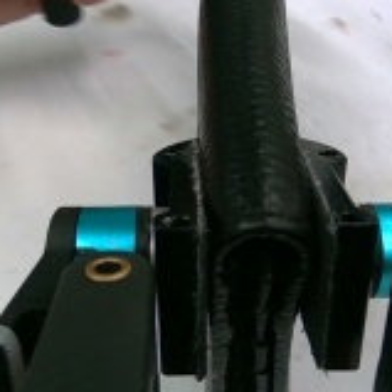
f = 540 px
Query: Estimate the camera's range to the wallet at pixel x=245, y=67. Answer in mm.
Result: 122 millimetres
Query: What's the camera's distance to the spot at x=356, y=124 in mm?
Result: 243 millimetres
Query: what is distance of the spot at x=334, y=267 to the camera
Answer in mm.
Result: 84 millimetres
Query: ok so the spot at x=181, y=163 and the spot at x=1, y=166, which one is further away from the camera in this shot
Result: the spot at x=1, y=166
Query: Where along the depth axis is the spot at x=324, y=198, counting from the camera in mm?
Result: 92 millimetres
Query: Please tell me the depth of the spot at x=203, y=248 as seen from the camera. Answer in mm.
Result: 85 millimetres
